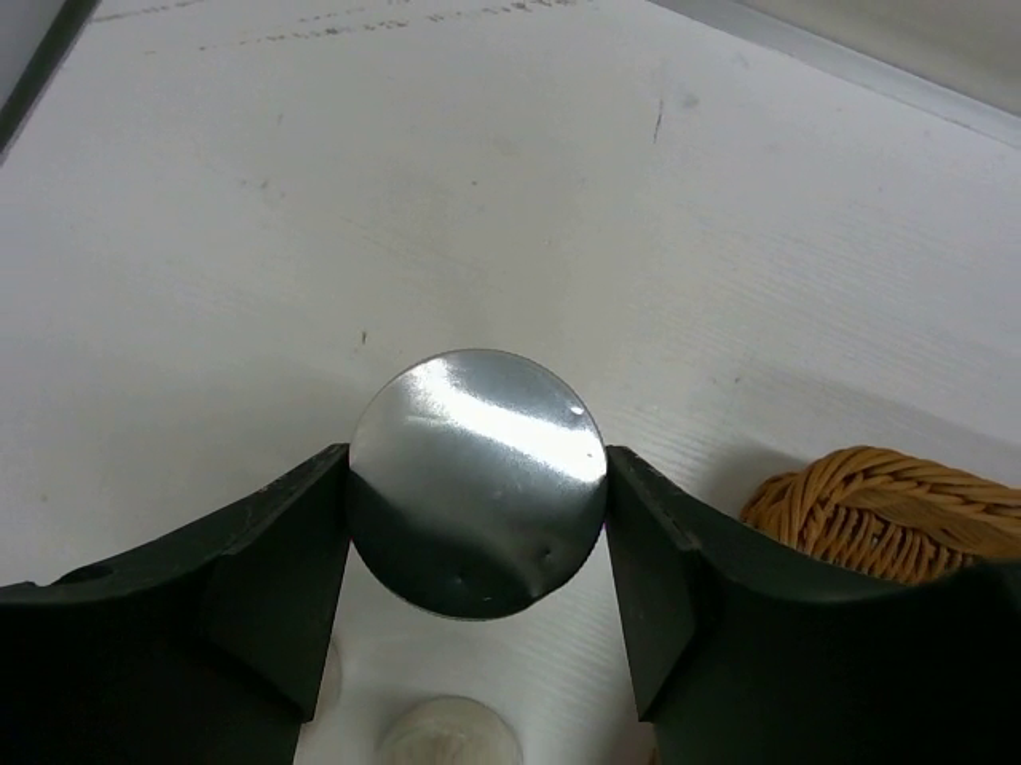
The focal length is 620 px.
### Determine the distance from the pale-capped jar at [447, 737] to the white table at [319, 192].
Roughly 25.2 centimetres in a straight line.

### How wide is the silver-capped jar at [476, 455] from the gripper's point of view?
Approximately 5.4 centimetres.

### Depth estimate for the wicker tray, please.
I'd say 24.4 centimetres.

